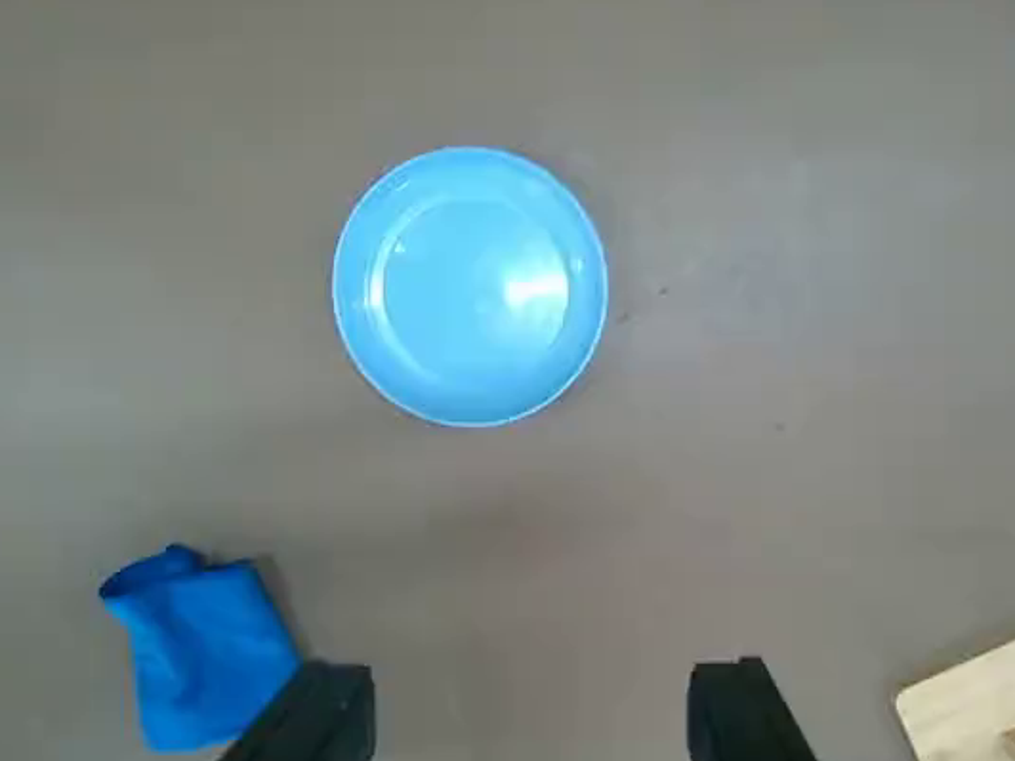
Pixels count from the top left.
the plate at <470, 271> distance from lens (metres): 0.542
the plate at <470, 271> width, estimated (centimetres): 19.6
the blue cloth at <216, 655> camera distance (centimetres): 56.4
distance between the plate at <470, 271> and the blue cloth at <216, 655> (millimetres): 352
